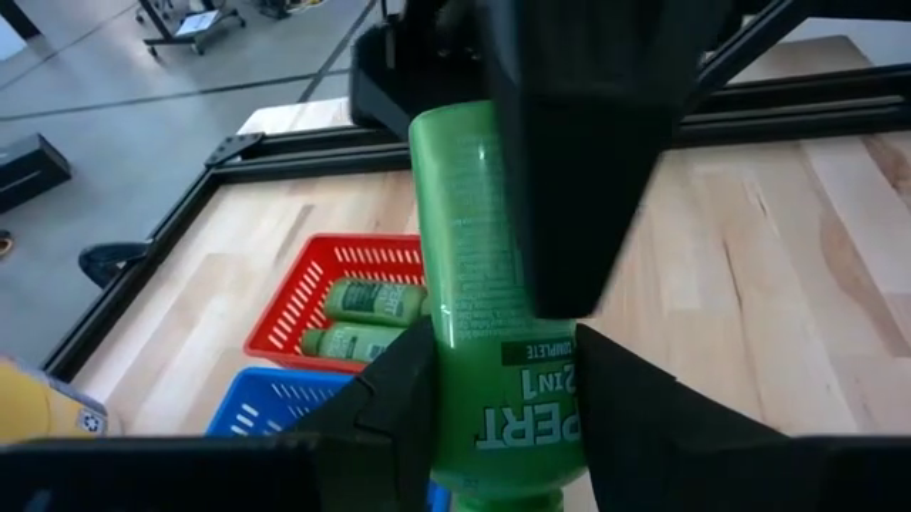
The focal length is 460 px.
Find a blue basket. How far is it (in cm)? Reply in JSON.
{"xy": [274, 396], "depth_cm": 30.8}
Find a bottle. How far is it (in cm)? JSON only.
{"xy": [365, 300], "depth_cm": 35.1}
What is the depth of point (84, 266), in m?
0.476
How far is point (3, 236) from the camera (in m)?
2.114
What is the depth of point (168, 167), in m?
2.292
